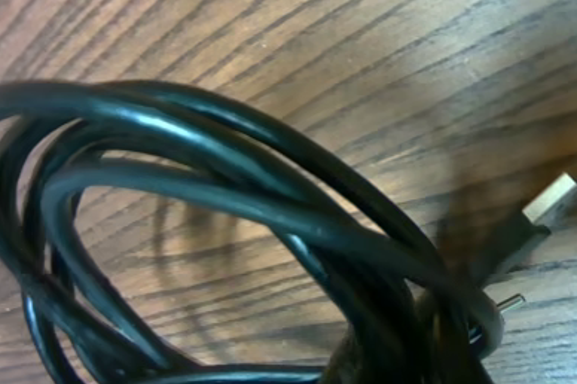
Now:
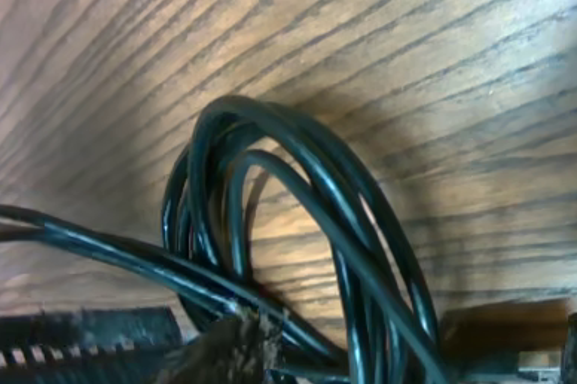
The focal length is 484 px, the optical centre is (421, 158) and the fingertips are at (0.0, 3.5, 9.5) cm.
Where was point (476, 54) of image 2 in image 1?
[449, 21]
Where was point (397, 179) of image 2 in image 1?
[372, 162]
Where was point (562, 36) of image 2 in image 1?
out of view
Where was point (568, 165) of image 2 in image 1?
[552, 129]
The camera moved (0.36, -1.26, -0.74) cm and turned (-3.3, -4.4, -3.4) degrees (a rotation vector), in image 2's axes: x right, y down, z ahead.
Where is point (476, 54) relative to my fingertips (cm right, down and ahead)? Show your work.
In image 1: (449, 21)
Lens distortion: small
Without the rotation = (449, 21) rotated by (3.3, 4.4, 3.4) degrees = (497, -8)
Disparity in y = -8 - 54 = -62 px
Pixels from centre = -8 - 158 = -166 px
Depth = (focal length * move down - pixels from centre * move ahead) / disparity = (484 * (-1.26) - (-166) * (-0.74)) / (-62) = (-609.84 - 122.84) / (-62) = -732.68 / (-62) = 11.8 cm
Right of the camera = (x - centre x) * depth / focal length = (476 - 421) * 11.8 / 484 = 1.3 cm
Down from the camera = (y - centre y) * depth / focal length = (54 - 158) * 11.8 / 484 = -2.5 cm
Offset = (right, down, depth) - fingertips = (1.3, -2.5, 11.8) - (0.0, 3.5, 9.5) = (1.3, -6.0, 2.3) cm
Between the fingers? no
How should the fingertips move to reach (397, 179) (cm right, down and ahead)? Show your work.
In image 1: (372, 162)
Lens distortion: small
Without the rotation = (372, 162) rotated by (3.3, 4.4, 3.4) degrees = (410, 132)
Disparity in y = 132 - 179 = -47 px
Pixels from centre = 132 - 158 = -26 px
Depth = (focal length * move down - pixels from centre * move ahead) / disparity = (484 * (-1.26) - (-26) * (-0.74)) / (-47) = (-609.84 - 19.24) / (-47) = -629.08 / (-47) = 13.4 cm
Right of the camera = (x - centre x) * depth / focal length = (397 - 421) * 13.4 / 484 = -0.7 cm
Down from the camera = (y - centre y) * depth / focal length = (179 - 158) * 13.4 / 484 = 0.6 cm
Offset = (right, down, depth) - fingertips = (-0.7, 0.6, 13.4) - (0.0, 3.5, 9.5) = (-0.7, -2.9, 3.9) cm
Between the fingers? no
